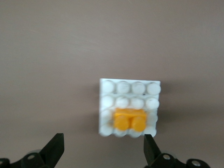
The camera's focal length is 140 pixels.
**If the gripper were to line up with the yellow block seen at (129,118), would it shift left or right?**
For the yellow block seen at (129,118), it's right.

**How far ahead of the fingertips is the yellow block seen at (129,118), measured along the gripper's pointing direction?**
It's 10.2 cm.

